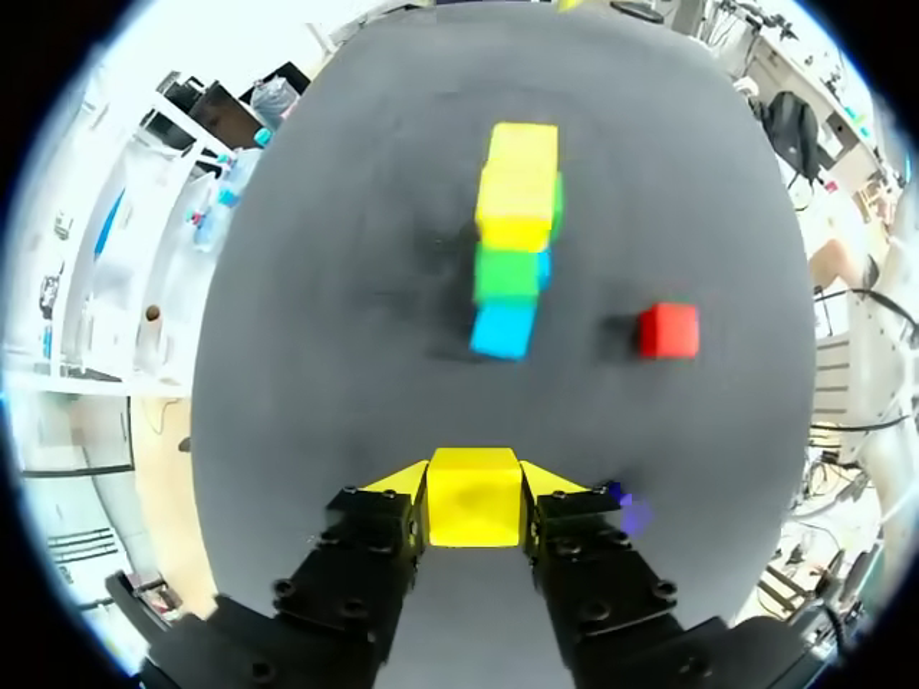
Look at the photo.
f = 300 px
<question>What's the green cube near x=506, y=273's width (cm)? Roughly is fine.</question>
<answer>It's about 3 centimeters across.</answer>
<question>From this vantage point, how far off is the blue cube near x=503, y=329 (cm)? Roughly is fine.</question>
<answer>Estimated at 17 centimeters.</answer>
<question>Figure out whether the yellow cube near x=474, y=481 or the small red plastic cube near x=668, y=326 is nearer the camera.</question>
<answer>It's the yellow cube.</answer>
